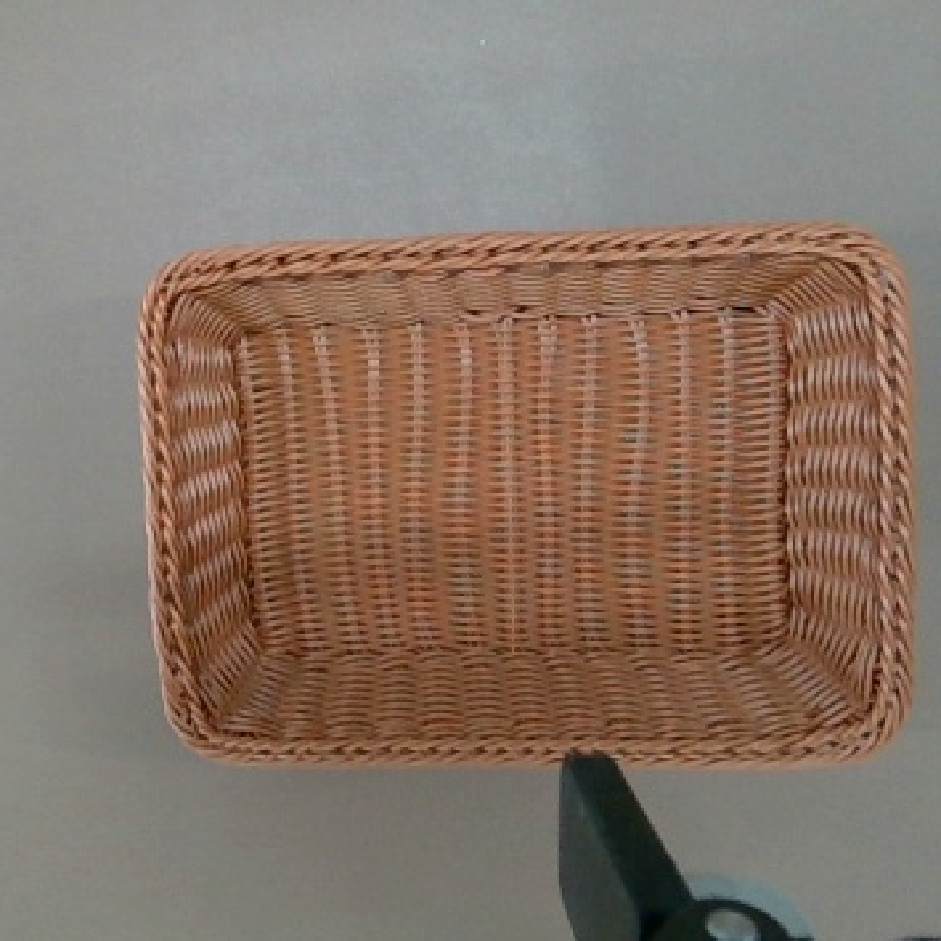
Question: Is the brown basket at [507, 497] located at the right of the gripper, in this picture?
Answer: Yep.

Question: How far does the hand have to reach forward to get level with the brown basket at [507, 497], in centimeters?
Answer: 35.3

